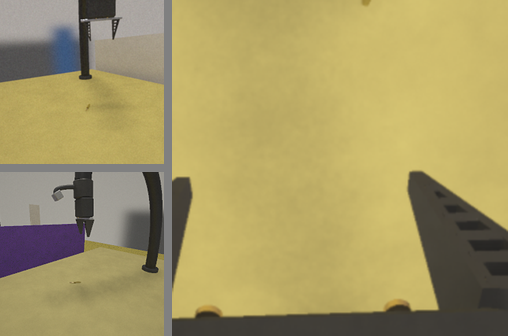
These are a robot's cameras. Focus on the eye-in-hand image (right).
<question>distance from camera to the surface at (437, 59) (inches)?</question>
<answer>Approx. 14.8 in</answer>
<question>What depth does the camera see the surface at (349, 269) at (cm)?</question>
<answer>Approx. 51.8 cm</answer>
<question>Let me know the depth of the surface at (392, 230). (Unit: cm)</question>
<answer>Approx. 48.8 cm</answer>
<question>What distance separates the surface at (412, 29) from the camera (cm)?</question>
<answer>Approx. 36.0 cm</answer>
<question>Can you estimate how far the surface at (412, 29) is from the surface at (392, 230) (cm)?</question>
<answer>Approx. 21.5 cm</answer>
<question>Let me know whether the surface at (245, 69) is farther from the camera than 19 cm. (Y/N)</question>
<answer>Y</answer>
